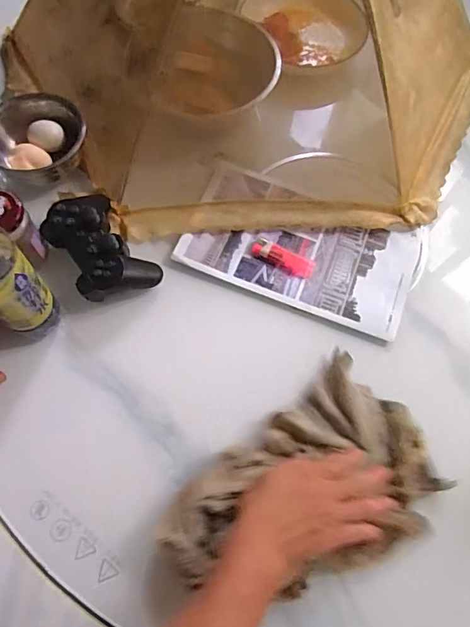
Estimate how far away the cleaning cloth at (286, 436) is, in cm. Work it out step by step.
Edge pixels: (190, 589), (402, 404)
Real span ~ 27.2 cm
Span in the image = sqrt((402 - 190)**2 + (589 - 404)**2) = 281 px
Focal length ~ 460 px
Depth = focal length * real span / span in the image = 460 * 27.2 / 281 = 44.5 cm
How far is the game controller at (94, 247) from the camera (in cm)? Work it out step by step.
Edge pixels: (59, 200), (128, 291)
Real span ~ 13.8 cm
Span in the image = sqrt((128 - 59)**2 + (291 - 200)**2) = 114 px
Depth = focal length * real span / span in the image = 460 * 13.8 / 114 = 55.7 cm
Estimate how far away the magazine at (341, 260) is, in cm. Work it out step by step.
Edge pixels: (202, 199), (418, 277)
Real span ~ 29.5 cm
Span in the image = sqrt((418 - 202)**2 + (277 - 199)**2) = 230 px
Depth = focal length * real span / span in the image = 460 * 29.5 / 230 = 59.0 cm
